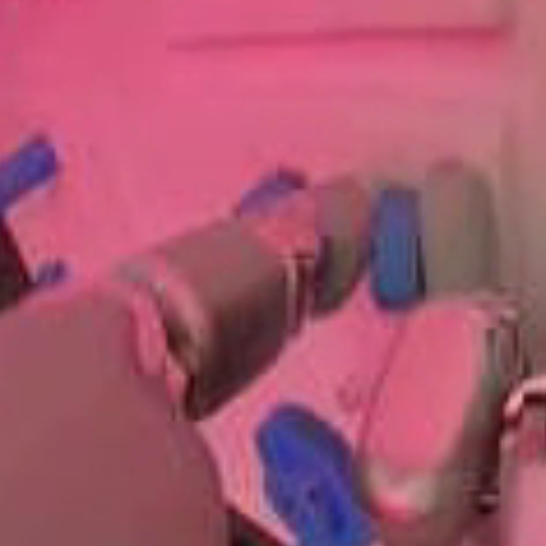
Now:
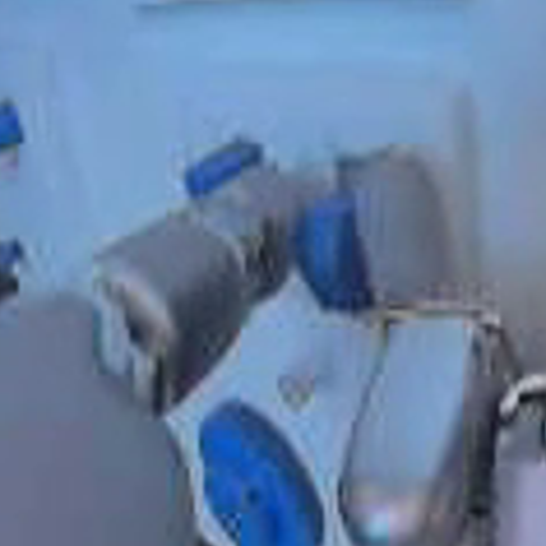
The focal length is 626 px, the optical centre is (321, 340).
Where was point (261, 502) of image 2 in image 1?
[321, 499]
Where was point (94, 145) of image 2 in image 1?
[136, 175]
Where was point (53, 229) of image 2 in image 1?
[98, 253]
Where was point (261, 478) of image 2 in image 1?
[321, 477]
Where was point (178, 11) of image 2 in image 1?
[212, 46]
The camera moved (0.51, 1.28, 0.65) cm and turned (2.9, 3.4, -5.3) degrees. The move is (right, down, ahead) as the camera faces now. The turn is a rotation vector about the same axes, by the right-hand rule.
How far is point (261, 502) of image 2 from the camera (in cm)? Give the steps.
In image 1: (321, 499)
Lens distortion: too large to triangulate
Depth ≈ 22.6 cm
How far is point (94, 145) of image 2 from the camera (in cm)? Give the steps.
In image 1: (136, 175)
Lens distortion: too large to triangulate
Depth ≈ 22.1 cm
